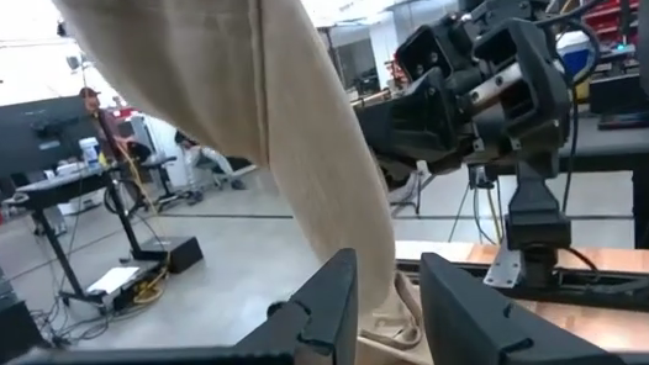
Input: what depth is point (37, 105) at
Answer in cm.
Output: 270.9 cm
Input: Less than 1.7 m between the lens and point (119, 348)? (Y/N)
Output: N
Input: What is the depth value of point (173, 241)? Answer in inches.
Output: 140.4 in
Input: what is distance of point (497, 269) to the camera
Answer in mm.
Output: 666 mm
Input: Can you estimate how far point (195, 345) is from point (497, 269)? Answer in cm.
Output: 210.8 cm
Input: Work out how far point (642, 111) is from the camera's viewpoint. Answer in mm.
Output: 888 mm
